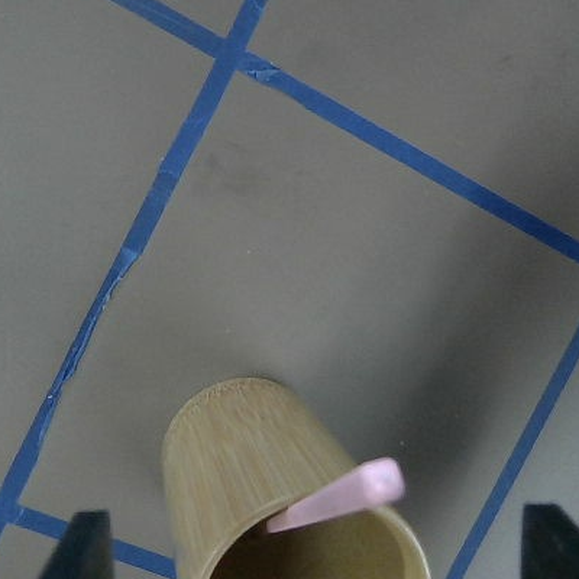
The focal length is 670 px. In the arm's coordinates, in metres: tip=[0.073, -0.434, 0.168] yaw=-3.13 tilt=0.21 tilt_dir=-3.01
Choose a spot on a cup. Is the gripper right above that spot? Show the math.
Cup: at (245, 448)
Spot straight below the gripper: (302, 506)
Error right in the image ≈ 0.001 m
Error up in the image ≈ -0.013 m, ignoring height (the point only appears above the landing spot because of the viewpoint)
Image right, in the arm's axes = (cos(yaw), sin(yaw)) = (cos(-3.13), sin(-3.13)) = (-1.000, -0.012)
Image up, in the arm's axes = (-sin(yaw), cos(yaw)) = (0.012, -1.000)
Move = error right × image right + error up × image up = 0.001 × (-1.000, -0.012) + (-0.013) × (0.012, -1.000) = (-0.001, 0.013) m
Target = tip + move = (0.073, -0.434) + (-0.001, 0.013) = (0.072, -0.421) m
Length of the move = √((-0.001)² + 0.013²) = 0.013 m
Lined up (within 0.02 m)? 0.013 < 0.02, so yes
